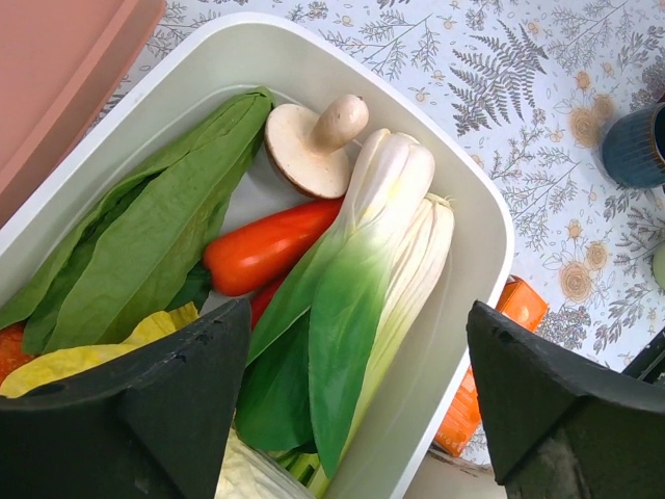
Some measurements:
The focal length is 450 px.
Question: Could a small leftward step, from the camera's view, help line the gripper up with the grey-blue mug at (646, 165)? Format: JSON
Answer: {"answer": "no"}

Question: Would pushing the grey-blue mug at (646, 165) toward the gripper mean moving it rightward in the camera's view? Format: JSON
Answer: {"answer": "no"}

